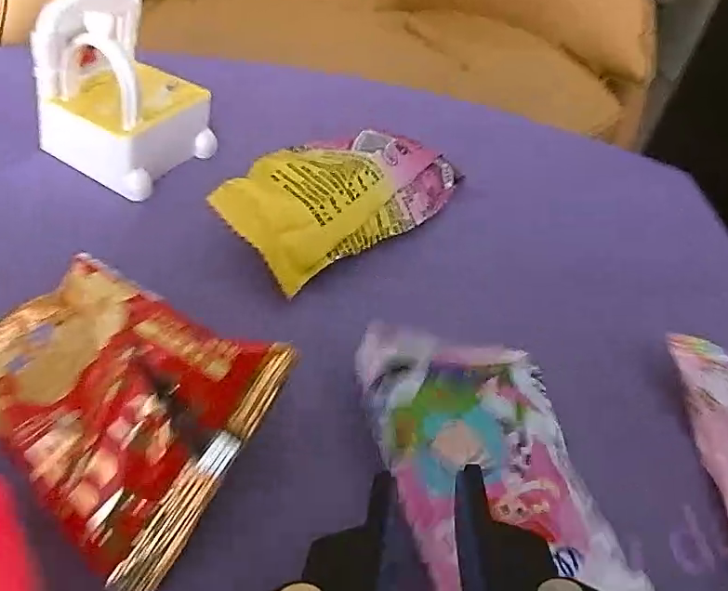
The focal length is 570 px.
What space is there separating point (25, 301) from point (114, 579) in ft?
0.352

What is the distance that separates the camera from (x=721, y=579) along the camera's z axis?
149mm

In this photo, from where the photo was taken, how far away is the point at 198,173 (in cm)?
24.2

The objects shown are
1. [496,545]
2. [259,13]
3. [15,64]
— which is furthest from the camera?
[259,13]

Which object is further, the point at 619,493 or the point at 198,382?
the point at 619,493

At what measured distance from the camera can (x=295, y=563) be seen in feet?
0.440

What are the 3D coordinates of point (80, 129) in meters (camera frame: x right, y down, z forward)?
(-0.120, -0.072, 0.213)

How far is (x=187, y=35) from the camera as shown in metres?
0.463

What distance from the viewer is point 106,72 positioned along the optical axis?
233 mm

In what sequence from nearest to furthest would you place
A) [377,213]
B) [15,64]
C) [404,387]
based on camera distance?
[404,387]
[377,213]
[15,64]

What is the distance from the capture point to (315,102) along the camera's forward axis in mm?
308

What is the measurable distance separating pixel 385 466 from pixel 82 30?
210 millimetres

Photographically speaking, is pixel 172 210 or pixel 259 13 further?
pixel 259 13

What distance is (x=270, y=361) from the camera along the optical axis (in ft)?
0.466

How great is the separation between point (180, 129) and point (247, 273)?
78mm

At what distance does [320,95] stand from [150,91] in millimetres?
114

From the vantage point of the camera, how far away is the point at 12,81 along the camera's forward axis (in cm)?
27.8

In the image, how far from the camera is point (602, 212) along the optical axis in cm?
29.8

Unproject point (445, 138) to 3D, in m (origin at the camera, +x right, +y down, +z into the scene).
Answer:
(0.044, -0.088, 0.311)

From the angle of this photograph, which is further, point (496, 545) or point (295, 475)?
point (295, 475)

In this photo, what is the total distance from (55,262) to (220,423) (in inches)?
4.23

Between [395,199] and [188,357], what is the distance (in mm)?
116

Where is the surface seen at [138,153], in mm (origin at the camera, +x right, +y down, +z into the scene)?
(-91, -58, 215)
